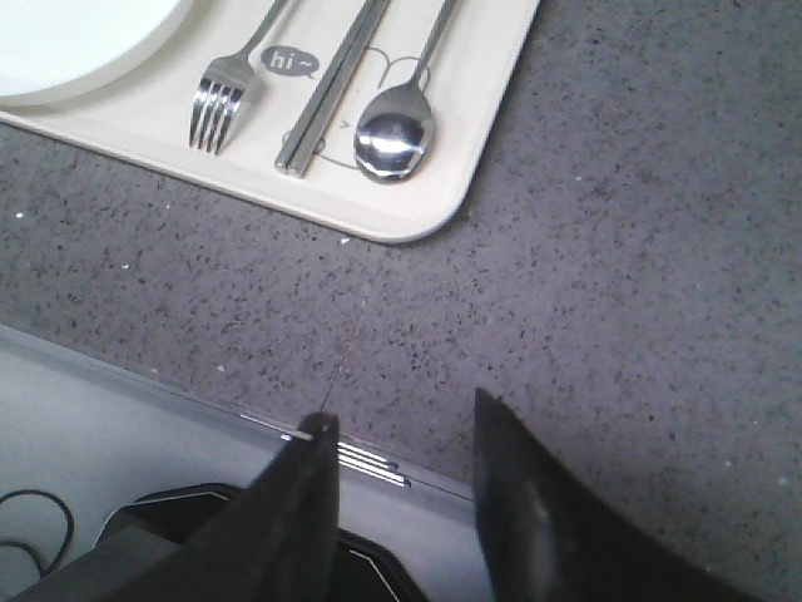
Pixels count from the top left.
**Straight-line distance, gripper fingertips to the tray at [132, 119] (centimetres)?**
26.8 cm

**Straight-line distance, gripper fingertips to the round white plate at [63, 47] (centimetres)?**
32.2 cm

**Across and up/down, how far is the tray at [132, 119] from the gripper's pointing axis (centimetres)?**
13.9 cm left; 3.9 cm up

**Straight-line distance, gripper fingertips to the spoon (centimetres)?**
20.4 cm

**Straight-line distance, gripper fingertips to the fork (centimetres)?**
24.5 cm

